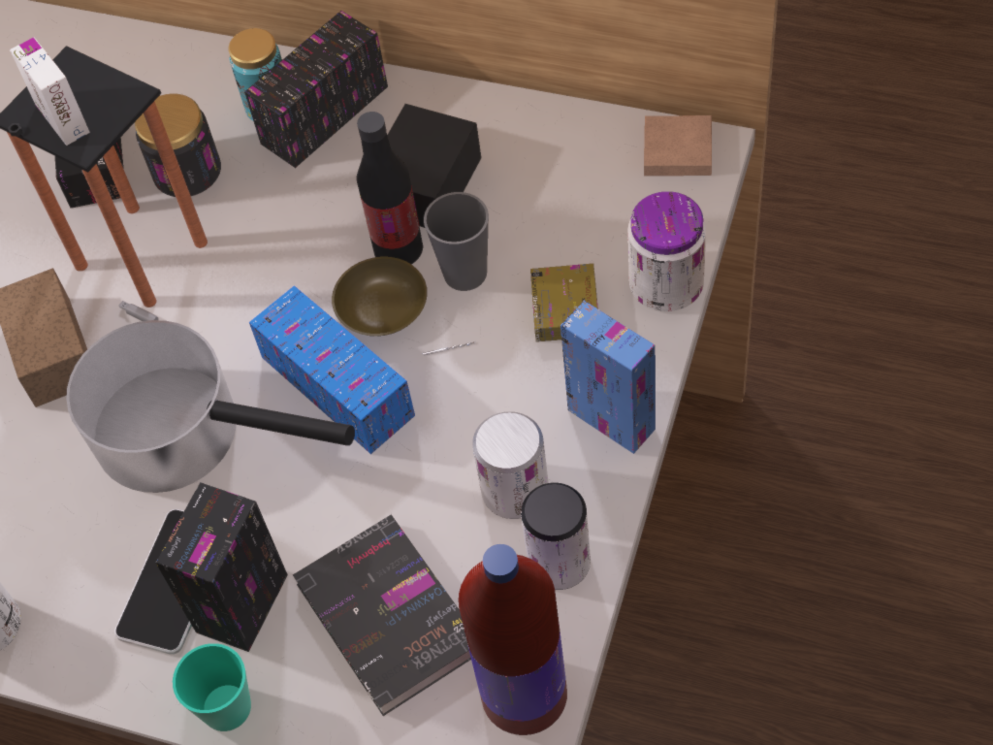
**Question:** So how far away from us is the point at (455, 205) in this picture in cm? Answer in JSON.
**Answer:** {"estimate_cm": 193}

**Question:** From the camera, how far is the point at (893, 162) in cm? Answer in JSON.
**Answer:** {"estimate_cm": 287}

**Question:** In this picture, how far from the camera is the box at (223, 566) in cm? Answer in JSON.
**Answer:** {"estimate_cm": 163}

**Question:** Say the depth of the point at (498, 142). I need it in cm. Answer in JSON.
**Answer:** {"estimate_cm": 210}

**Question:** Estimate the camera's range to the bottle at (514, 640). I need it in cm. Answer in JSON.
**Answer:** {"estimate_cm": 149}

